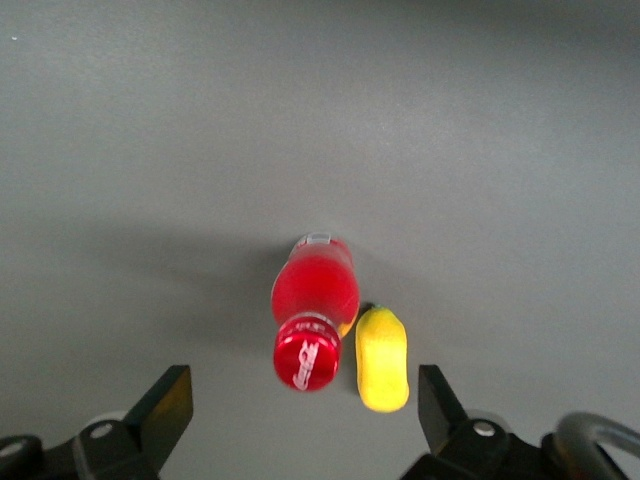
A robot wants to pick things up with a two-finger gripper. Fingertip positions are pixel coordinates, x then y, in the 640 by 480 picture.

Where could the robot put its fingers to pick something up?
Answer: [[343, 352], [413, 351]]

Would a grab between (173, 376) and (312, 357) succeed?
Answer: No

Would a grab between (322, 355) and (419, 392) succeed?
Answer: No

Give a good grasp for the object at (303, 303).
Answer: [[258, 309], [363, 320]]

